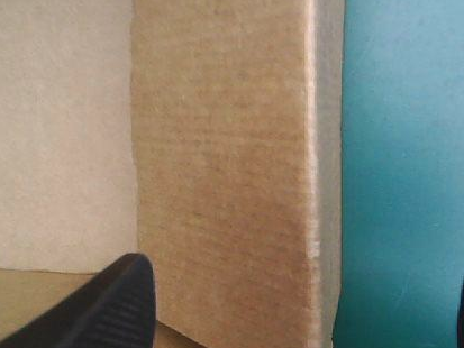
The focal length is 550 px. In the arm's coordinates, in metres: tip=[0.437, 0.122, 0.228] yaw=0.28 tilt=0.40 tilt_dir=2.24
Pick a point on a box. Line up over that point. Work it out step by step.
Box: at (103, 159)
Spot straight below the gripper: (350, 221)
Offset right in the image ≈ -0.123 m
Offset up in the image ≈ 0.027 m
Image right, in the arm's axes = (cos(yaw), sin(yaw)) = (cos(0.28), sin(0.28)) = (0.961, 0.276)
Image up, in the arm's axes = (-sin(yaw), cos(yaw)) = (-0.276, 0.961)
Move = offset right * image right + offset up * image up = -0.123 * (0.961, 0.276) + 0.027 * (-0.276, 0.961) = (-0.126, -0.008) m
New position = tip + move = (0.437, 0.122) + (-0.126, -0.008) = (0.311, 0.114) m
Distance to move = sqrt((-0.126)^2 + (-0.008)^2) = 0.126 m
Already lined up (within 0.02 m)? 0.126 >= 0.02, so no
